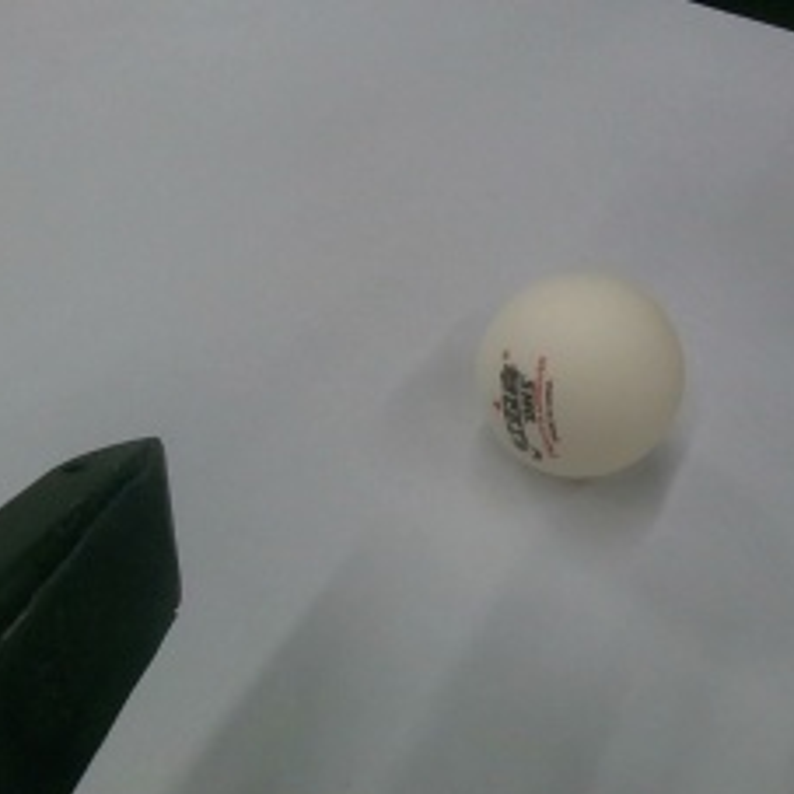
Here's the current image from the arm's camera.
| width of the white table tennis ball | 4 centimetres |
